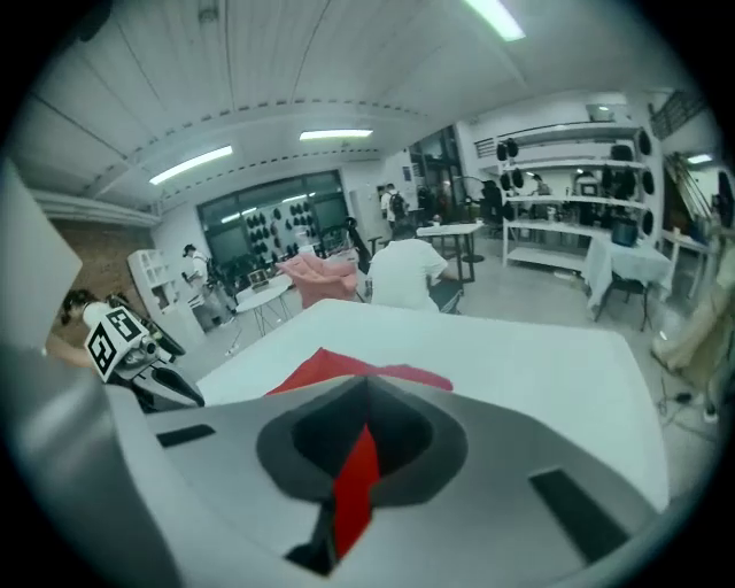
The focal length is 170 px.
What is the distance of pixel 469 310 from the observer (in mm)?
1581

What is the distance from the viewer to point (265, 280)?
142.32 inches

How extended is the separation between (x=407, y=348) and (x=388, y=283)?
0.770m

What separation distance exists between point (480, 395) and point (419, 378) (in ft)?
0.292

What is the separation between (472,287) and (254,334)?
3013 millimetres

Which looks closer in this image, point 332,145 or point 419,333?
point 419,333

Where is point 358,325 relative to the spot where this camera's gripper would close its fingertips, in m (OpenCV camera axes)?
(-0.010, 0.031, 0.309)

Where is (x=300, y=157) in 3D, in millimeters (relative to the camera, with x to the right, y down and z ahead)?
(-1510, -3082, 3280)

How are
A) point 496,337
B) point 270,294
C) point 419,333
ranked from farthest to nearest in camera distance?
1. point 270,294
2. point 419,333
3. point 496,337

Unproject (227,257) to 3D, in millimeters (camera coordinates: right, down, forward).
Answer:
(-3157, -766, 3324)

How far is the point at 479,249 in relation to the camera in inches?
125.39

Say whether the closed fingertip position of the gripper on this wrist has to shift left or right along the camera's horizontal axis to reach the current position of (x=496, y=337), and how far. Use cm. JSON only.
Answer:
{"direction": "right", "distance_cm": 23.9}

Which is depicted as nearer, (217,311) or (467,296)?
(467,296)

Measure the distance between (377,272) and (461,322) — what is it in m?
0.841

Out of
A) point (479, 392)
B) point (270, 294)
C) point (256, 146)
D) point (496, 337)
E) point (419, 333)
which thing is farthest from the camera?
point (256, 146)

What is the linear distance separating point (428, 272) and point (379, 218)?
138.70 inches

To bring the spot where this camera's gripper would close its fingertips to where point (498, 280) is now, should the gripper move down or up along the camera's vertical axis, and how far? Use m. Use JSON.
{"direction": "up", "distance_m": 0.188}

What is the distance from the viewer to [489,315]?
4.684 feet

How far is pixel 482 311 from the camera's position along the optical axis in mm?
1503

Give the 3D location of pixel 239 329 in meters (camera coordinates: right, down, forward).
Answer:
(-2.119, 0.636, 2.500)

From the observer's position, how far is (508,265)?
2.220 metres

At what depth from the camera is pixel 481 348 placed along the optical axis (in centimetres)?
25.0

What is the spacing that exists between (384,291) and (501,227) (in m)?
3.380

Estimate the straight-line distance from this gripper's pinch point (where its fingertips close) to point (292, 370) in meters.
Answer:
0.274

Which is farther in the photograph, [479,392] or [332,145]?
[332,145]

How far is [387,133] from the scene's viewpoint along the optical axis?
9.586 ft

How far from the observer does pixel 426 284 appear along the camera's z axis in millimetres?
1026
